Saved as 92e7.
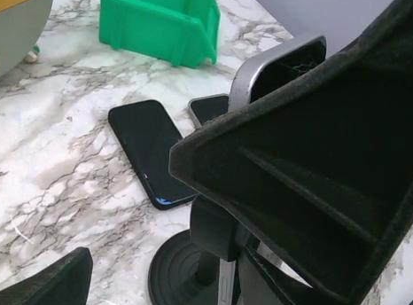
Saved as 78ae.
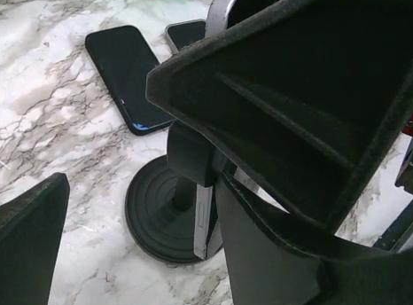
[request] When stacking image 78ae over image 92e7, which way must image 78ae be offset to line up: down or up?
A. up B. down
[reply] B
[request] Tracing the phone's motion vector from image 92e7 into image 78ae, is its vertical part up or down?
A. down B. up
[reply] B
